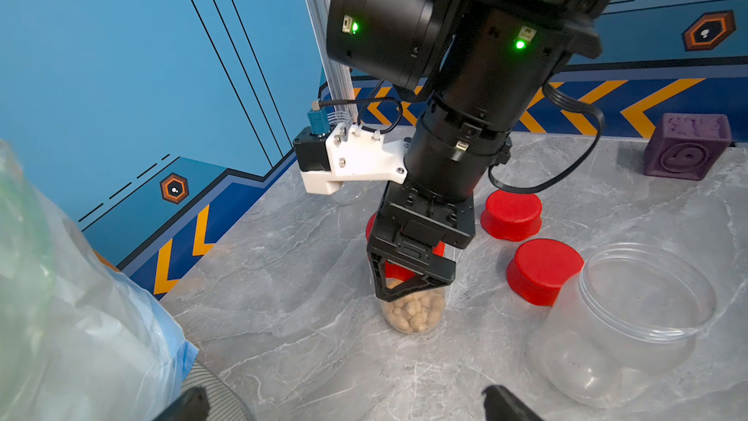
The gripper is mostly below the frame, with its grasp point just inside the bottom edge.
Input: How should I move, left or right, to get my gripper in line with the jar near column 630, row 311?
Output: right
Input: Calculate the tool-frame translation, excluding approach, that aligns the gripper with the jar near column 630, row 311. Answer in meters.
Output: right 0.176 meters / down 0.032 meters
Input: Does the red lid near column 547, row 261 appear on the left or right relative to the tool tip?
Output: right
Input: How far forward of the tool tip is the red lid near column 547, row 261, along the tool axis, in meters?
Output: 0.207 meters
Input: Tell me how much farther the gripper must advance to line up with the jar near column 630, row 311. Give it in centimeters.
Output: 7.8 centimeters
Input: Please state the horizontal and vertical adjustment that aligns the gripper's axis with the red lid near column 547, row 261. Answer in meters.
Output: right 0.218 meters / down 0.075 meters
